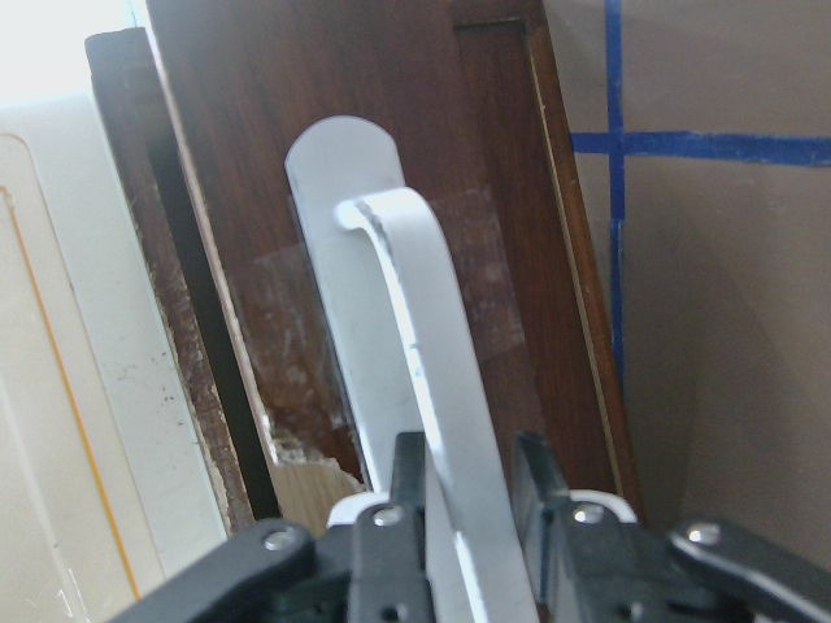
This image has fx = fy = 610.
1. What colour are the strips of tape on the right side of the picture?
Blue
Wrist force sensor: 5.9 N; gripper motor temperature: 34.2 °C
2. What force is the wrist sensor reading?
The wrist force sensor is reading 5.9 N.
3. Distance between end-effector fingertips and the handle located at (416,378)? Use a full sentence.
From the fingertips, the distance to the handle located at (416,378) comes to 40 mm.
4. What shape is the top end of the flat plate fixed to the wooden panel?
The top end of the plate is rounded.
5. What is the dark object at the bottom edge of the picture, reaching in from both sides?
A robot gripper
